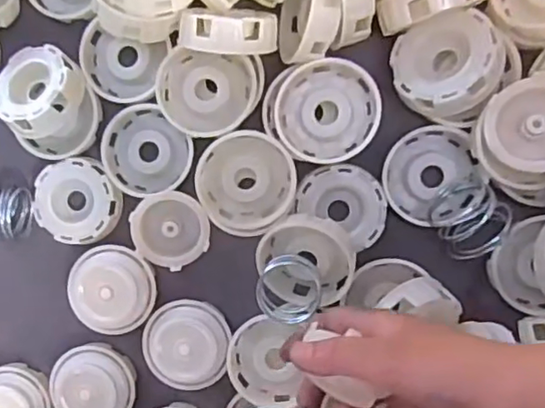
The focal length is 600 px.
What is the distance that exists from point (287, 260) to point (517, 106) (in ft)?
0.53

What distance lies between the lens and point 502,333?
0.37 metres

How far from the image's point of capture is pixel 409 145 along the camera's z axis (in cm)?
41.5

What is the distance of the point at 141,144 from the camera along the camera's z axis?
41.1 centimetres

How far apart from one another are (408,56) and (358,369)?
0.20 m

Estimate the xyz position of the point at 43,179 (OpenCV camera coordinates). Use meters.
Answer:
(-0.160, -0.017, 0.403)

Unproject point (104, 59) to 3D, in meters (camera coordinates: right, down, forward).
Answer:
(-0.118, -0.099, 0.414)

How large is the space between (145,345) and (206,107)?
0.17m

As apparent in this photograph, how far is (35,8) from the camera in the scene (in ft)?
1.35

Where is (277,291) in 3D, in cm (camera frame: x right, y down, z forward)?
(0.1, 6.1, 41.1)

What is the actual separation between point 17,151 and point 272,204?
7.44 inches

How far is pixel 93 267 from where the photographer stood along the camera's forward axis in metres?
0.39

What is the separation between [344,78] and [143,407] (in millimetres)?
266

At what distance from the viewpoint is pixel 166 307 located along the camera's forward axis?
0.41 metres

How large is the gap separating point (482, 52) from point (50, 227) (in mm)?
291

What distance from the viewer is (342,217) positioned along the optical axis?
0.41m

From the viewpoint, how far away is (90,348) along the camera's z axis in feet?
1.34

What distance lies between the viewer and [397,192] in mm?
418
